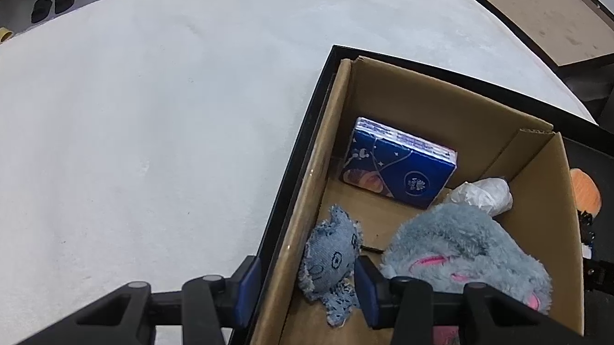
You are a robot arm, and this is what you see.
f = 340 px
> If a horizontal line sweeps up the photo from its bottom edge, which would it touch first, the grey plush or the blue tissue pack?
A) the grey plush
B) the blue tissue pack
A)
> Should the camera swing left or right to bring the white plastic wad toward the centre of the view?
A) left
B) right
B)
